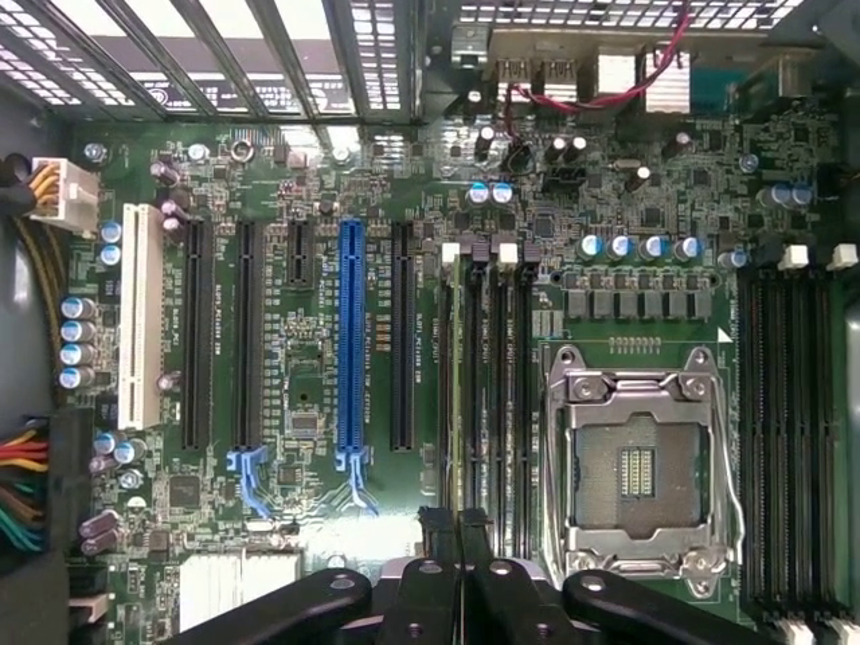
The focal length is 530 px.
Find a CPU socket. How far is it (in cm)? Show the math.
Pixel: (637, 491)
Opposite edges: (541, 470), (729, 472)
Span in the image = sqrt((729 - 541)**2 + (472 - 470)**2) = 188 px
True span ~ 7.9 cm
Depth = focal length * true span / span in the image = 530 * 7.9 / 188 = 22.3 cm
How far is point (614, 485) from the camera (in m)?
0.214
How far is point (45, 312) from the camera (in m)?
0.207
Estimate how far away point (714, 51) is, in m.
0.196
